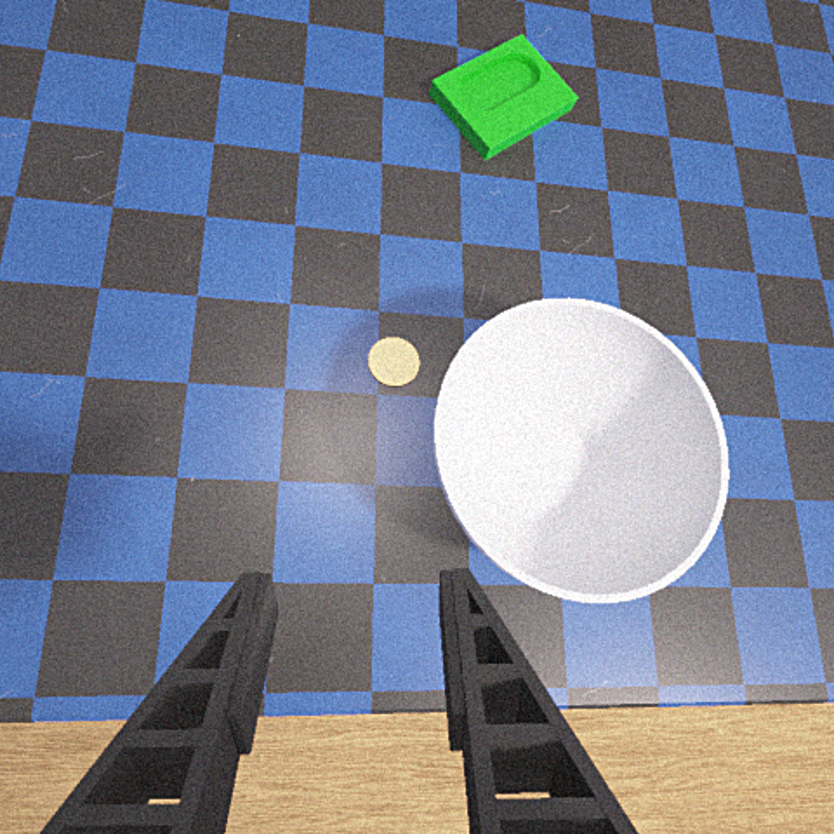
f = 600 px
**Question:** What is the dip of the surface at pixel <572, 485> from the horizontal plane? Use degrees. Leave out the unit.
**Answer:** 0

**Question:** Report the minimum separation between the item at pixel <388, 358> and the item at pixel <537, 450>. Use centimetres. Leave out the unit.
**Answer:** 3.1

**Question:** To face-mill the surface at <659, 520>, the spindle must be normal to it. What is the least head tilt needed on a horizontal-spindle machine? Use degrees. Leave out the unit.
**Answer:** 31

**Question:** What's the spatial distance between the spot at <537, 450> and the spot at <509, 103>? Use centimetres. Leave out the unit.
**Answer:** 19.3

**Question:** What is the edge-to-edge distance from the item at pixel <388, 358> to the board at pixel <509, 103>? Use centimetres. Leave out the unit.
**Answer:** 11.8

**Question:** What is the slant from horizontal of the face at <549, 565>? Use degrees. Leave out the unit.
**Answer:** 55

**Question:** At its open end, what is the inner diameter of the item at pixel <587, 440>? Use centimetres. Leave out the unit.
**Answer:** 11.5

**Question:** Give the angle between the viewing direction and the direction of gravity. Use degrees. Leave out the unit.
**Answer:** 19

